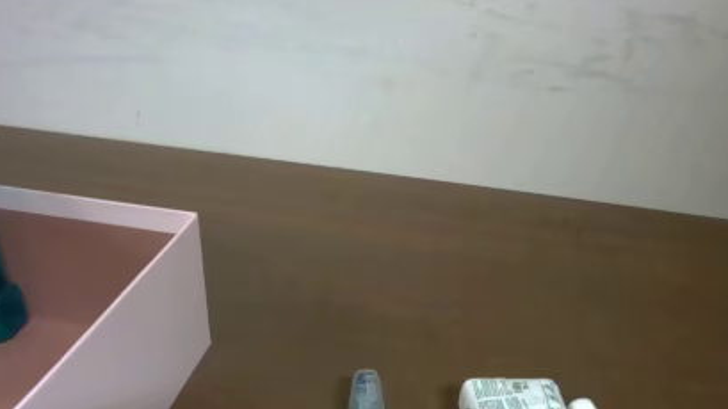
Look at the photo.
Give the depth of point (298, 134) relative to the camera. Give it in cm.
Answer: 63.0 cm
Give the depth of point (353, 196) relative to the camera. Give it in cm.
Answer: 57.7 cm
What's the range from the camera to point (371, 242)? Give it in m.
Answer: 0.497 m
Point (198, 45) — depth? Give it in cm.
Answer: 60.7 cm
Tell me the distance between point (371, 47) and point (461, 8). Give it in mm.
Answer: 94 mm
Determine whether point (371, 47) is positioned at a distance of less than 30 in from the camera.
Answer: yes
